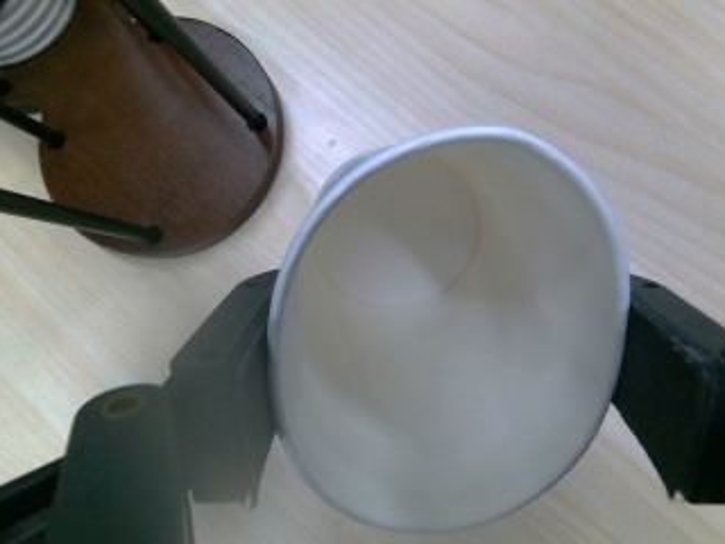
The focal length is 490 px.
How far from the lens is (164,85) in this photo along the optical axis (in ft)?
0.717

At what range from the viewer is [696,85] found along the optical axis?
0.192 m

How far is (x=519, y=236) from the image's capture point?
11.4 cm

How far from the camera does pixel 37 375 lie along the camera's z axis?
0.226 meters

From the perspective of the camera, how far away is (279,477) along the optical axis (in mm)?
203

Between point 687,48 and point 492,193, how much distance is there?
14.9 centimetres

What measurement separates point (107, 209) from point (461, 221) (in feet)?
0.504

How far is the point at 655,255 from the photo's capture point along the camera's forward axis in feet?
0.616

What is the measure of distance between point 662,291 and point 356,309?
88mm

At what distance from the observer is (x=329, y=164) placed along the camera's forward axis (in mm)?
215

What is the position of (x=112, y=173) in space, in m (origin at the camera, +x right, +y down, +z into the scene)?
(-0.106, -0.042, 0.218)

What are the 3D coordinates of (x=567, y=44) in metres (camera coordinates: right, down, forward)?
(0.088, -0.098, 0.203)

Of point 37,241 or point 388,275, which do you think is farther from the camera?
point 37,241

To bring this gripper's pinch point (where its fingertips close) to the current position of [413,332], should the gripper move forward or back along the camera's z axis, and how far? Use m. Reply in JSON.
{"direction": "forward", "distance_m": 0.035}

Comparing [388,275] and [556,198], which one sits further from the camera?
[388,275]

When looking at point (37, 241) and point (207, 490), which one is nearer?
point (207, 490)

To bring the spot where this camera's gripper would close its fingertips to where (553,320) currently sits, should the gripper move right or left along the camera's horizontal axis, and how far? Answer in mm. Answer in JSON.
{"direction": "right", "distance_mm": 22}

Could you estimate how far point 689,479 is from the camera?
0.219ft

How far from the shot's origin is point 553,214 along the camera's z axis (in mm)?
89

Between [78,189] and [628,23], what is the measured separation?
24.6 cm

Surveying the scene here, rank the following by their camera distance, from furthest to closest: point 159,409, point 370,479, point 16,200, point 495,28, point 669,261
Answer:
point 495,28 → point 669,261 → point 16,200 → point 370,479 → point 159,409

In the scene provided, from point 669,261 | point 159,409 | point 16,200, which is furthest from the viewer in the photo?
point 669,261

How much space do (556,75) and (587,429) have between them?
0.167 metres

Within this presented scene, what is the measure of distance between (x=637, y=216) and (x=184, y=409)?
0.614ft

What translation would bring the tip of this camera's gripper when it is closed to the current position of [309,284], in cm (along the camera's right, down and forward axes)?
(-3.1, -0.3, 1.1)

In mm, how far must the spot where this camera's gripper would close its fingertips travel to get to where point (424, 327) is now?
39

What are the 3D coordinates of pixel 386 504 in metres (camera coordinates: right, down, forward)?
(0.004, 0.040, 0.085)
